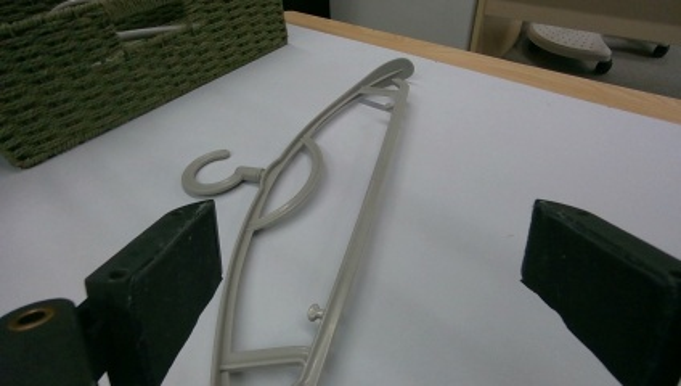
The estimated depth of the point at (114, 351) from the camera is 63 mm.
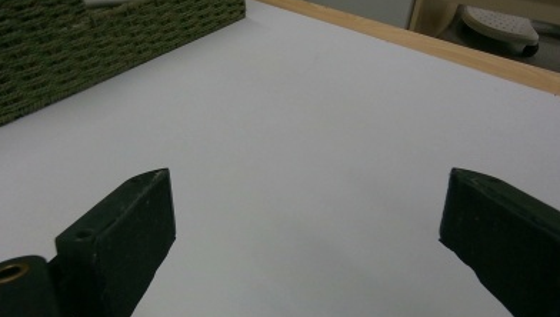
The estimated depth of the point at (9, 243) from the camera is 231 mm.
